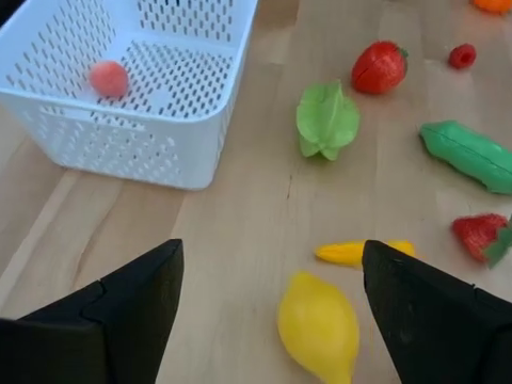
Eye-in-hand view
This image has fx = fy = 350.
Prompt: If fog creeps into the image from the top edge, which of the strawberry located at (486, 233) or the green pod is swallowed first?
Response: The green pod.

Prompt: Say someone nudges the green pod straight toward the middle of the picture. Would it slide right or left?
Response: Left.

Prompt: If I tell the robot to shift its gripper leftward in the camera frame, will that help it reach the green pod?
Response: No.

